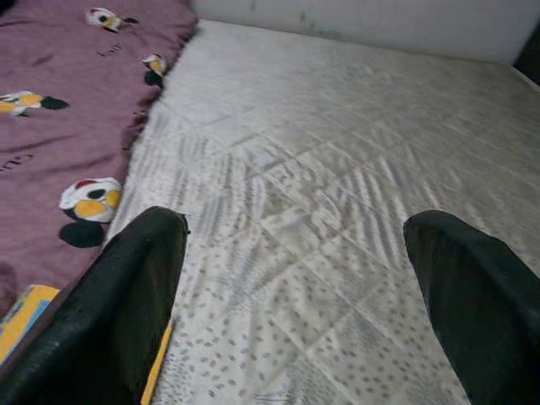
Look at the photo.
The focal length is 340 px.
Prompt: Work out which of the spot at column 241, row 261 and the spot at column 165, row 123 is closer to the camera.
(1) the spot at column 241, row 261 (2) the spot at column 165, row 123
Response: 1

Prompt: Where along the depth axis is the spot at column 319, row 178, counting from the camera?
(1) 645 millimeters (2) 1036 millimeters
Response: 1

Prompt: Could you check if the spot at column 418, row 186 is closer to the camera than 1000 millimeters?
(1) Yes (2) No
Response: 1

Prompt: How long would a straight line from the spot at column 418, row 186 to the spot at column 165, row 123 be?
(1) 526 millimeters (2) 799 millimeters
Response: 1

